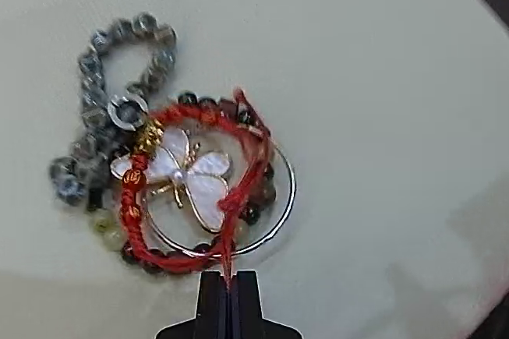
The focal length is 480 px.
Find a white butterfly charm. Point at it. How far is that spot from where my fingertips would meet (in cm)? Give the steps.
Where the fingertips would meet: at (222, 286), depth: about 13.1 cm
White butterfly charm: at (196, 177), depth: about 16.0 cm
Forward = object depth - fingertip depth = 16.0 - 13.1 = 2.9 cm
Right of the fingertips: about -0.9 cm
Down from the fingertips: about -2.9 cm
Total distance = sqrt(forward^2 + right^2 + down^2) = sqrt(2.9^2 + (-0.9)^2 + (-2.9)^2) = 4.2 cm
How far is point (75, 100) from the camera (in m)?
0.17
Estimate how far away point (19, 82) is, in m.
0.16
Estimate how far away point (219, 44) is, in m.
0.18
